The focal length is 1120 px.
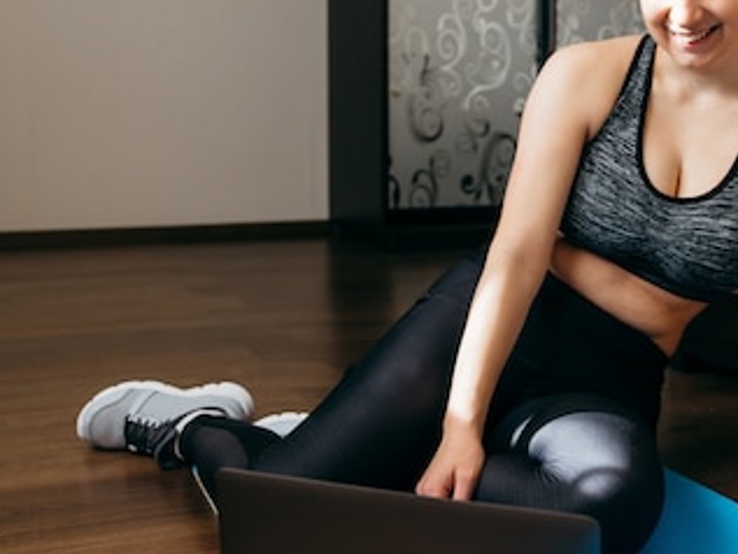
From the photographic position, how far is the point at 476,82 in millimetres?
4103

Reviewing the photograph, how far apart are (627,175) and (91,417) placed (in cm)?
96

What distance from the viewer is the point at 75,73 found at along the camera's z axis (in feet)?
13.6

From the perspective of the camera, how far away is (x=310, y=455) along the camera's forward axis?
134 cm

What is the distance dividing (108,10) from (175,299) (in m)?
1.47

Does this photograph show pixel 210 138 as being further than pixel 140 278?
Yes

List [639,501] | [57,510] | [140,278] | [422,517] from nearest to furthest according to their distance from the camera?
[422,517]
[639,501]
[57,510]
[140,278]

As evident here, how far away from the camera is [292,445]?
1368 millimetres

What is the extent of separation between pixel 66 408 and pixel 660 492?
4.01 feet

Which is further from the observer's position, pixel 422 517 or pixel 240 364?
pixel 240 364

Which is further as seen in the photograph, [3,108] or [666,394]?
[3,108]

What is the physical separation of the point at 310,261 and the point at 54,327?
1199mm

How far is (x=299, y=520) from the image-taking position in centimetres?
96

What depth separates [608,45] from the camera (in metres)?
1.45

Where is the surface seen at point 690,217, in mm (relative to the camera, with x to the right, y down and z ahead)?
(400, -74, 1375)

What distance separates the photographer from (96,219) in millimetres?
4247

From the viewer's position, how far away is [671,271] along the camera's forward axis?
1404 millimetres

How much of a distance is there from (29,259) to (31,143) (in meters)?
0.48

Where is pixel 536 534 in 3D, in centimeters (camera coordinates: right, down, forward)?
(13, 20, 87)

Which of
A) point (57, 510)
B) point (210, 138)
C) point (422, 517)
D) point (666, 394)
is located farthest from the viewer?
point (210, 138)

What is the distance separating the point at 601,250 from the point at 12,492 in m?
0.93

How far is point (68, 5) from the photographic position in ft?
13.4

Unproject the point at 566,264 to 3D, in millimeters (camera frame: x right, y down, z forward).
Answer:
(262, -17, 1467)
